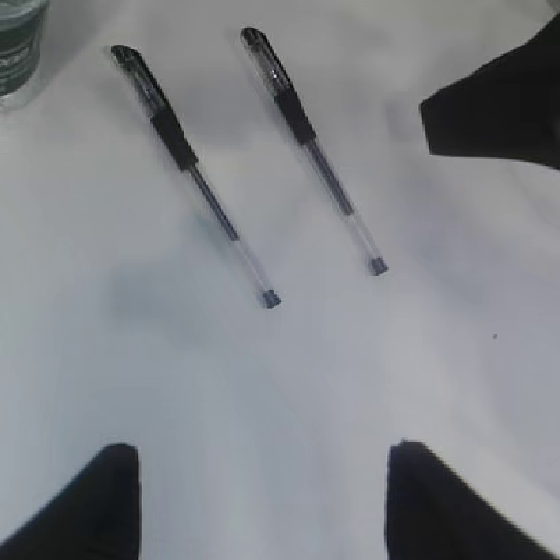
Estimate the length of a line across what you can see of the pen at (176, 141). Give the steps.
Actual size ≈ 15.1 cm
Endpoints: (121, 45), (272, 308)
Size in pixels = √((272 − 121)² + (308 − 45)²) = 303 px
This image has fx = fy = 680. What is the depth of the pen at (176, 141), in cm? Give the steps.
Depth = focal length × actual size ÷ size in pixels = 680 × 15.1 ÷ 303 = 33.9 cm
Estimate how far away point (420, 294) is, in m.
0.388
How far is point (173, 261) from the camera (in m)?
0.337
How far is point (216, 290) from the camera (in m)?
0.343
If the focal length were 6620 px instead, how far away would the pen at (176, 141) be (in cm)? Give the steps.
Depth = focal length × actual size ÷ size in pixels = 6620 × 15.1 ÷ 303 = 329.9 cm
